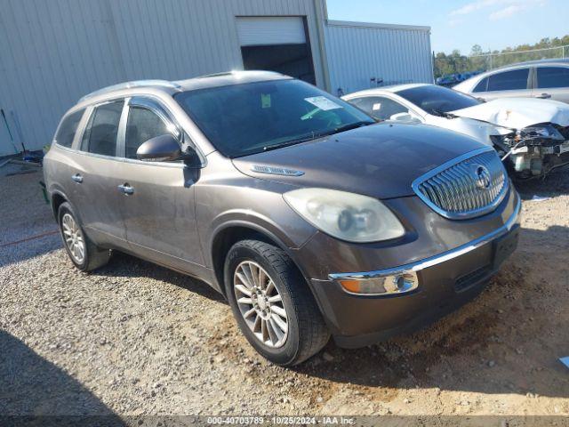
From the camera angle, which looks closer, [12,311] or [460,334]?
[460,334]

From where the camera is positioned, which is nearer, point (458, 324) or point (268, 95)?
point (458, 324)

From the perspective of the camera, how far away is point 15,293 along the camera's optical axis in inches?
191

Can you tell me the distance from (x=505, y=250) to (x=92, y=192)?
11.3ft

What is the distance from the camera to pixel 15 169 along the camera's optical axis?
12.0 metres

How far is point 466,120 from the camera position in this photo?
6055 mm

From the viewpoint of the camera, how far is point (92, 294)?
4527 mm

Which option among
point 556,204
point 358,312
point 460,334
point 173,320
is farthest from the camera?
point 556,204

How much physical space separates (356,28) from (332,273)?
61.6 ft

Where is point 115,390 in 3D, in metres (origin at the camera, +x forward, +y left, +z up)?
(3.00, 1.08, -1.13)

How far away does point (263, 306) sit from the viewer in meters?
2.92

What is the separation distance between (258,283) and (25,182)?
1040 centimetres

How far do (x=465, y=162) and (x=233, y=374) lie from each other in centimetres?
195

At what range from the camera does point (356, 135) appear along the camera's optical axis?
10.7ft

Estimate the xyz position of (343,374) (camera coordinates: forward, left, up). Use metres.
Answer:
(2.82, -0.35, -0.97)

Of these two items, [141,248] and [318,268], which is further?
[141,248]

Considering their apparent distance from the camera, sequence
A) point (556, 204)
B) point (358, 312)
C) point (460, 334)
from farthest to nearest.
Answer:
point (556, 204) → point (460, 334) → point (358, 312)

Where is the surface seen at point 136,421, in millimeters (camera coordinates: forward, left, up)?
(2693, 849, -1191)

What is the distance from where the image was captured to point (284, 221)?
2570 millimetres

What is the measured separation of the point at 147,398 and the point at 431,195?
208 cm

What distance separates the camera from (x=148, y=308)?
4059 millimetres

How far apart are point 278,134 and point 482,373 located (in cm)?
201

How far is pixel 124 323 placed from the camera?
385cm
